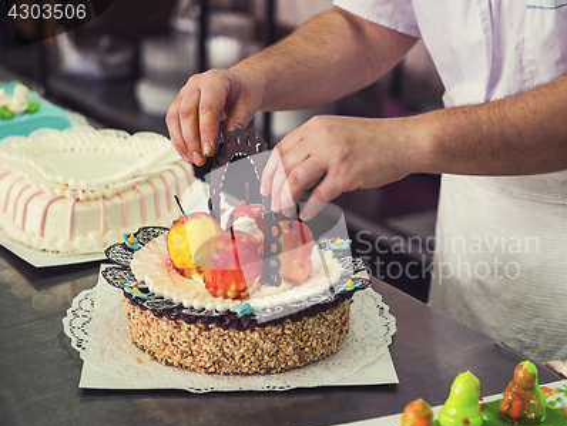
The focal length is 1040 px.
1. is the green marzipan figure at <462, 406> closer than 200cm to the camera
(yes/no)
Yes
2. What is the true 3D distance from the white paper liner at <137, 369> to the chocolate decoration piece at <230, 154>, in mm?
228mm
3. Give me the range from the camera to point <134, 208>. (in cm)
132.6cm
